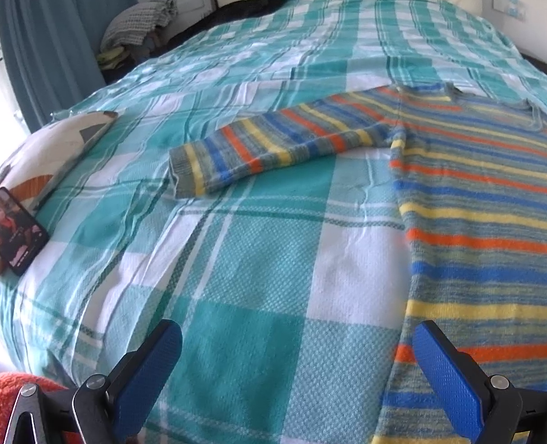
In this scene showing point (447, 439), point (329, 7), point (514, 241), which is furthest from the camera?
point (329, 7)

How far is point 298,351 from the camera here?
0.14 meters

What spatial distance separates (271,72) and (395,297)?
474 mm

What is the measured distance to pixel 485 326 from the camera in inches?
4.85

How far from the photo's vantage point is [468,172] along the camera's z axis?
21.4 cm

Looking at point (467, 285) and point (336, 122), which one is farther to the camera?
point (336, 122)

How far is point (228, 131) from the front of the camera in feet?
1.06

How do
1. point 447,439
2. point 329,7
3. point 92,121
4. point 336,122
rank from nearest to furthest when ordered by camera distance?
point 447,439 < point 336,122 < point 92,121 < point 329,7

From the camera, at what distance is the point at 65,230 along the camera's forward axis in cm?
26.9

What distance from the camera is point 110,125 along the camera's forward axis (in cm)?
45.6

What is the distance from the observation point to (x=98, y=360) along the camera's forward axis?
149 millimetres

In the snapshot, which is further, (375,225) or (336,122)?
(336,122)

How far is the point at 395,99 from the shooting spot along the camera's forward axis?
33.2cm

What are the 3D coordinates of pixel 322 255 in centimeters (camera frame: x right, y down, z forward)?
(3.3, 2.2, 18.4)

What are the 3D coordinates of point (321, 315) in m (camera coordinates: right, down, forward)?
(0.028, 0.055, 0.157)

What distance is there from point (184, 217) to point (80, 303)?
4.68 inches

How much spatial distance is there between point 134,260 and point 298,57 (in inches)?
20.76

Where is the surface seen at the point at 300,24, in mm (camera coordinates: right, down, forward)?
(106, -931, 1069)

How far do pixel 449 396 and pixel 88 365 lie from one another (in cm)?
21.0

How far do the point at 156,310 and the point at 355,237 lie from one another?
14.8 cm

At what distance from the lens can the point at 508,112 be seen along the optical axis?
11.44 inches

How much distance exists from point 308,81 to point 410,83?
0.557ft

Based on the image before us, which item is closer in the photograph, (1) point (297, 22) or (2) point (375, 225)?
(2) point (375, 225)
